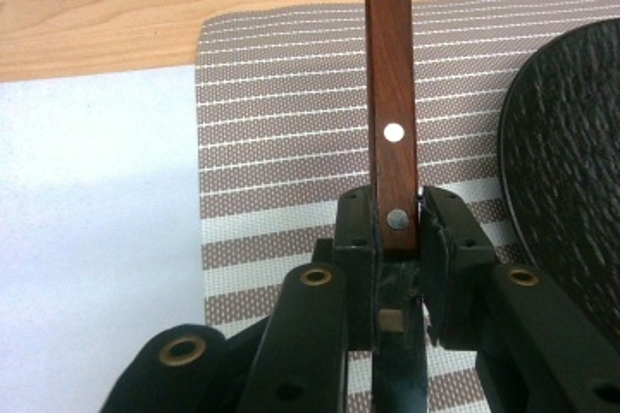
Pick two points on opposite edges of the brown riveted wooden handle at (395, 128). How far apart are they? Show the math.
Real size ≈ 1.1 cm
Opposite edges: (369, 129), (414, 128)
Apparent size = √((414 - 369)² + (129 - 128)²) = 45 px
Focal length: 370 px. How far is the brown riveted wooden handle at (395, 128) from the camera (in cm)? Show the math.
Distance from the camera = focal length · real size / apparent size = 370 · 1.1 / 45 = 9.0 cm
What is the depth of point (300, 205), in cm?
16.6
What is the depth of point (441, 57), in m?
0.212
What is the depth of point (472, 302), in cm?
7.7
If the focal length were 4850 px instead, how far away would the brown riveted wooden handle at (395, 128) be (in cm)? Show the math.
Distance from the camera = focal length · real size / apparent size = 4850 · 1.1 / 45 = 118.6 cm
